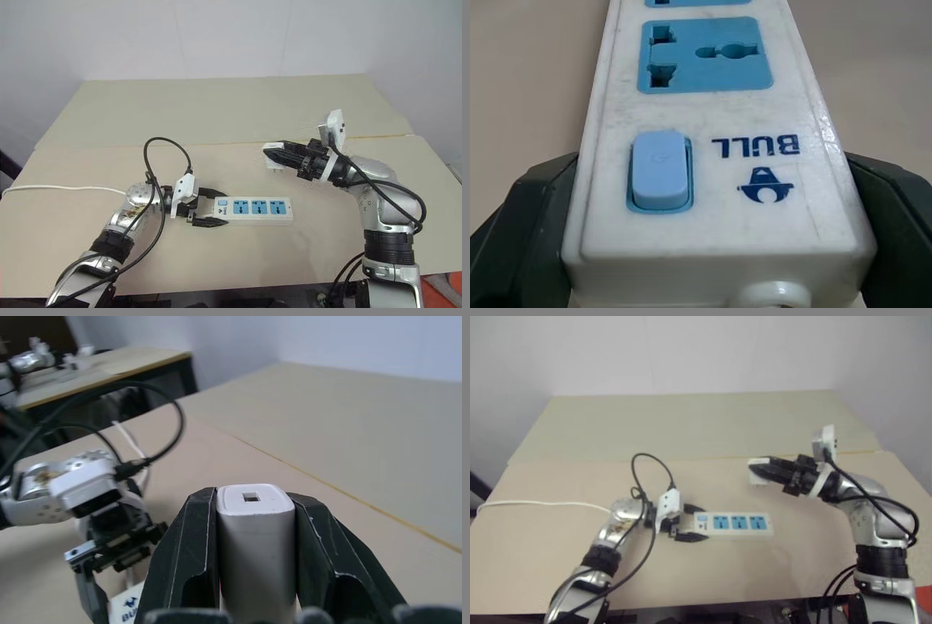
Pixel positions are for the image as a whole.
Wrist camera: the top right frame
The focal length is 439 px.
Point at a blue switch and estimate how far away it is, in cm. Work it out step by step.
Position in the image: (661, 167)
Endpoints: (628, 171), (690, 171)
Size in pixels = 690 - 628 = 62 px
Physical size ≈ 1.2 cm
Distance = focal length * physical size / size in pixels = 439 * 1.2 / 62 = 8.5 cm
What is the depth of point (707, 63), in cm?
11.1
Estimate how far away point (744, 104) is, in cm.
9.9
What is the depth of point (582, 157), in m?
0.09
